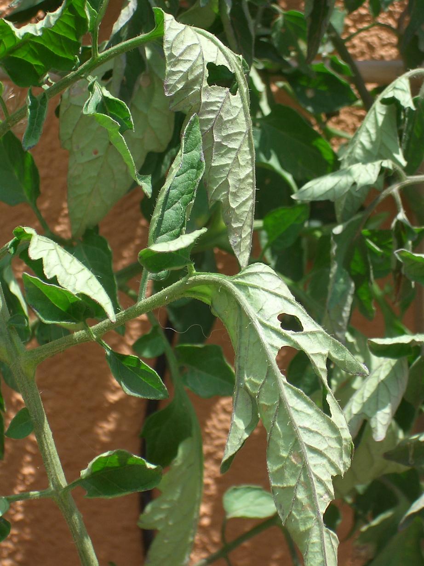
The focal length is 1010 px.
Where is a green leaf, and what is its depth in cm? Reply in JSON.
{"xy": [216, 124], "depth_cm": 38.6}
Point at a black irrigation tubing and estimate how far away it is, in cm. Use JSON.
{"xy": [143, 450], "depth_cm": 57.0}
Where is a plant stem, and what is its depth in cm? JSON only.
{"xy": [352, 66], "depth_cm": 53.7}
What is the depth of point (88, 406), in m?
0.57
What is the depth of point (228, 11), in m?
0.45
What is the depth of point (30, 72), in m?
0.40
